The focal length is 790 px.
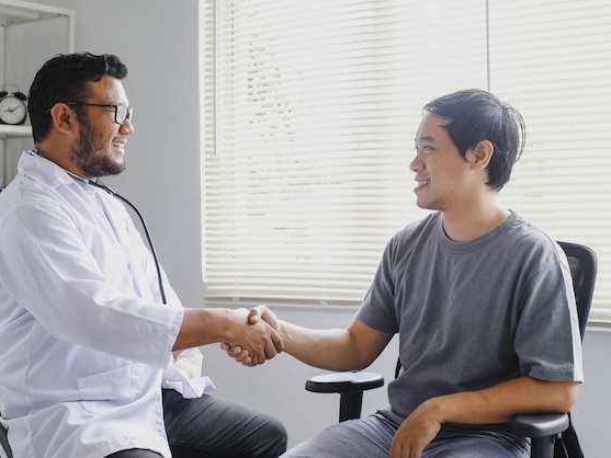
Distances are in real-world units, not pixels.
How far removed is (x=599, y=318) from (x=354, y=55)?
3.86 ft

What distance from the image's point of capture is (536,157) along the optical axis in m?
2.38

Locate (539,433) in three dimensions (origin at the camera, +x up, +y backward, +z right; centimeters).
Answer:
(-37, -145, 43)

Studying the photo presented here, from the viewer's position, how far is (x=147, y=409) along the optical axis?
1792 millimetres

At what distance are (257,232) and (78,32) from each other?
1.20m

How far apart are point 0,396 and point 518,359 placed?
113 cm

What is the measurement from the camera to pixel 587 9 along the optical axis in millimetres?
2306

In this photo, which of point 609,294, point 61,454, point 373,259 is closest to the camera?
point 61,454

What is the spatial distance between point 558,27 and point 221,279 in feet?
4.82

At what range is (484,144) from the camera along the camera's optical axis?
1789 mm

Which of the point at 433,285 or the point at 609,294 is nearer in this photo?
the point at 433,285

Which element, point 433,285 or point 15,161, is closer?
point 433,285

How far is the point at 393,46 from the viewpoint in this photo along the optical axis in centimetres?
264

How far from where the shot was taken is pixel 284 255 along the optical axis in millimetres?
2852

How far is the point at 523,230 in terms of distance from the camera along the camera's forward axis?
1.72 meters

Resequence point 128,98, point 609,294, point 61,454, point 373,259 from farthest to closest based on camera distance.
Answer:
point 128,98, point 373,259, point 609,294, point 61,454

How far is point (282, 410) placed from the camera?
288cm

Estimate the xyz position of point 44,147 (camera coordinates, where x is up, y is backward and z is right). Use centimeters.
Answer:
(20, -193, -64)

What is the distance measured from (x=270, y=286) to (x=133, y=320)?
1.25 metres

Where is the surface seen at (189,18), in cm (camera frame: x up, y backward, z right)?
(81, -303, -44)

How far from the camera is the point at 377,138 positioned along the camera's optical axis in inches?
105

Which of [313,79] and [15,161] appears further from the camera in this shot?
[15,161]

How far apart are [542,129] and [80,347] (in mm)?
1474
